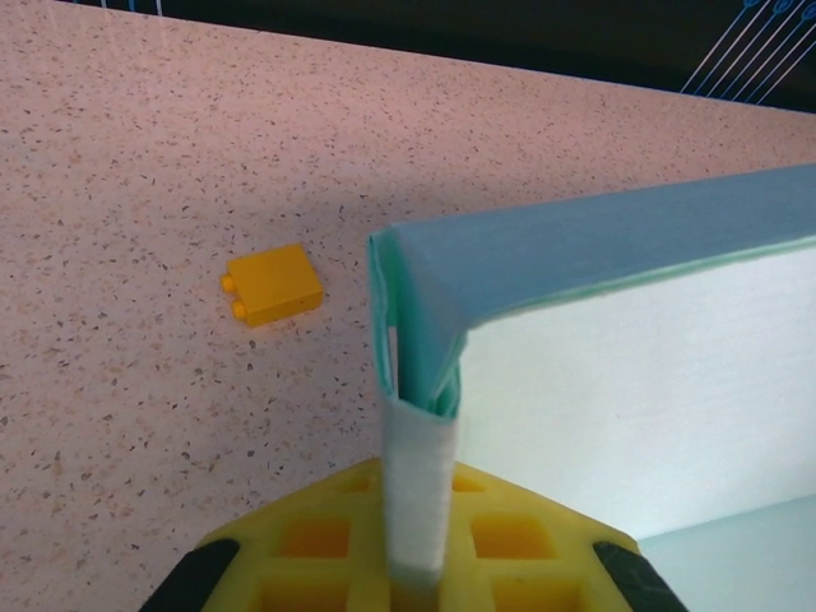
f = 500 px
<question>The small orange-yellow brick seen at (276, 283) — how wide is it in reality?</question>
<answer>about 1.5 inches</answer>
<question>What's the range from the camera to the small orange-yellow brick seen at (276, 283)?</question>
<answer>about 9.5 inches</answer>
